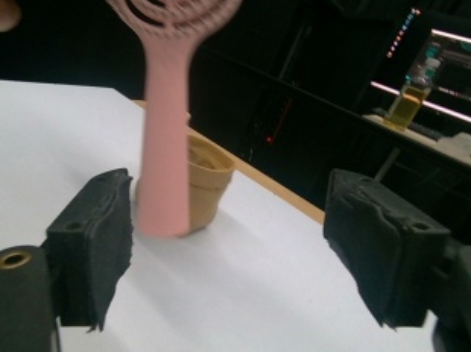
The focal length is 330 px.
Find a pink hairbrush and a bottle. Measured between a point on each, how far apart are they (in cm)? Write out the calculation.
Pink hairbrush: at (172, 15), depth ≈ 17.5 cm
Bottle: at (417, 88), depth ≈ 110.4 cm
Difference in the image plane ≈ 77.0 cm
Depth difference = 110.4 - 17.5 = 92.9 cm
Total distance = sqrt(difference in the image plane^2 + depth difference^2) = sqrt(77.0^2 + 92.9^2) = 120.7 cm
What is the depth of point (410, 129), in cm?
121.1
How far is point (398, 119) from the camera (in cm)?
115.6
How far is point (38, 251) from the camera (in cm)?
6.5
